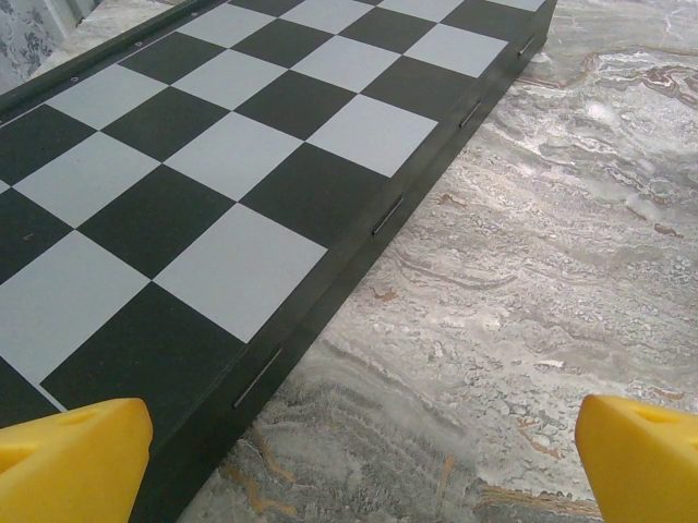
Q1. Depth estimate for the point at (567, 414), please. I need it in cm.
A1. 14.5

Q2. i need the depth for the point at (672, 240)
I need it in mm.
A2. 189

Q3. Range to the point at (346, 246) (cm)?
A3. 14.7

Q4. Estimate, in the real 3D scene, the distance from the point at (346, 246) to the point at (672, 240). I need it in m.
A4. 0.151

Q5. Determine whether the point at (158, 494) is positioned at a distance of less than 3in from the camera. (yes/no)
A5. no

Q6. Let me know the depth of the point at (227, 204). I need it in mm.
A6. 153

